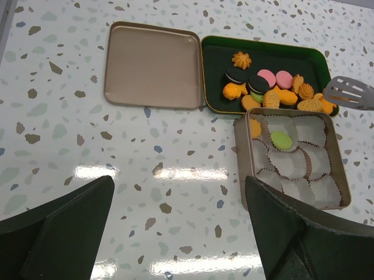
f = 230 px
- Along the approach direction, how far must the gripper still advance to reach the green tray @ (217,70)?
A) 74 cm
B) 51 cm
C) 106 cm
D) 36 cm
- D)
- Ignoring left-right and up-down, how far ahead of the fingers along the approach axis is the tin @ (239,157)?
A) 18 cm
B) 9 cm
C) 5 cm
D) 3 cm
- A)
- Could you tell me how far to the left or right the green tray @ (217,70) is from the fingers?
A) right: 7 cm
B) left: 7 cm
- A)
